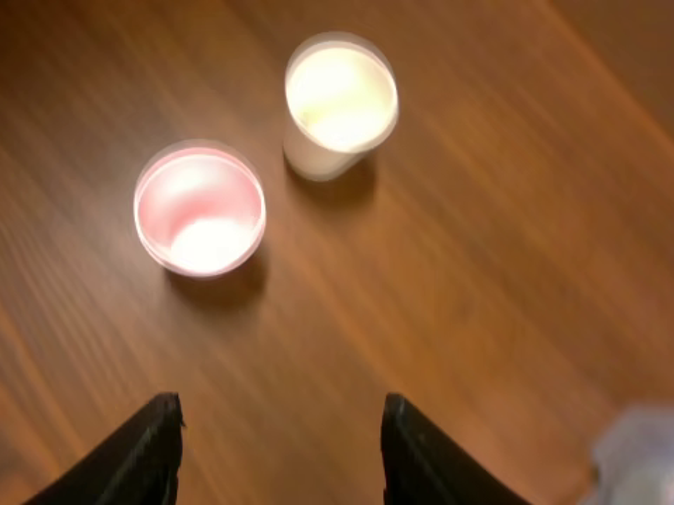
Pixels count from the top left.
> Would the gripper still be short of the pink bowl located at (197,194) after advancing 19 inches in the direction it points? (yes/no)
No
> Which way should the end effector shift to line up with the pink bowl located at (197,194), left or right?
Left
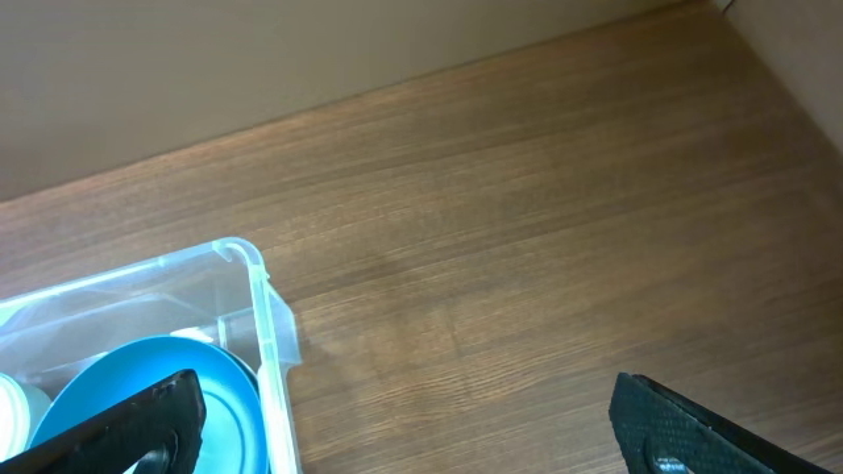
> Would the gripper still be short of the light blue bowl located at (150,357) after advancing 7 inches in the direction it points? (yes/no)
Yes
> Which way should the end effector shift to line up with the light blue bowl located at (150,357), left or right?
Left
